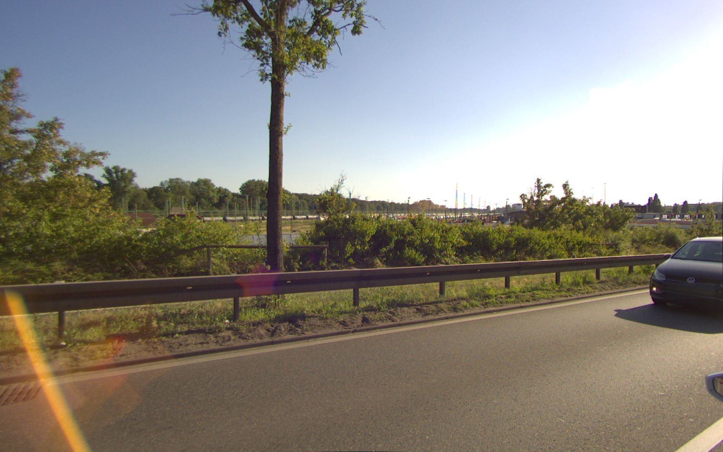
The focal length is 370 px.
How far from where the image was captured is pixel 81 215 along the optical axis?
31.8 feet

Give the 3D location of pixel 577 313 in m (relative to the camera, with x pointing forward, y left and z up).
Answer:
(6.83, -3.93, -1.51)

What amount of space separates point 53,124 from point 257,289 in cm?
744

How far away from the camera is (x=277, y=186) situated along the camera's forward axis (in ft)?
20.5

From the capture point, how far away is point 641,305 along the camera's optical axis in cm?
753

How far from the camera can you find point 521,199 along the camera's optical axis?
21432 millimetres

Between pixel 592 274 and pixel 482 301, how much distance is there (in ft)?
18.0

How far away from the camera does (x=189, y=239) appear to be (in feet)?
28.8

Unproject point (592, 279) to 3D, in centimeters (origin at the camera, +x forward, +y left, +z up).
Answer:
(956, -588, -125)

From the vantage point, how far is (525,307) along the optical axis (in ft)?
23.2

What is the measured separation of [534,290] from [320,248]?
5512 millimetres

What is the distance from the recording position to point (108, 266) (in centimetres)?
819

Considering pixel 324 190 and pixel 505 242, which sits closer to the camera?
pixel 505 242

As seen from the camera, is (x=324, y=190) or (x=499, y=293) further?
(x=324, y=190)

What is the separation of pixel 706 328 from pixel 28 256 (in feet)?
42.7

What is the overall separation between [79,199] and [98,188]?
5.80 feet

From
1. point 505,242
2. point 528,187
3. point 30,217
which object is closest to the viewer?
point 30,217

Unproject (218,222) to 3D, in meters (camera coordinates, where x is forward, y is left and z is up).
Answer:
(9.71, 3.82, 0.15)

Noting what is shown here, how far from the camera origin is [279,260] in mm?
6440

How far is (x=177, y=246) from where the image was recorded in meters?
8.47

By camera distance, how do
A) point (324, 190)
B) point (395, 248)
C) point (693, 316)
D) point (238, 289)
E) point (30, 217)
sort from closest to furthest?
point (238, 289) → point (693, 316) → point (30, 217) → point (395, 248) → point (324, 190)

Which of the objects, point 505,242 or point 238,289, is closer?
point 238,289

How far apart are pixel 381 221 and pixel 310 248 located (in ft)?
9.74
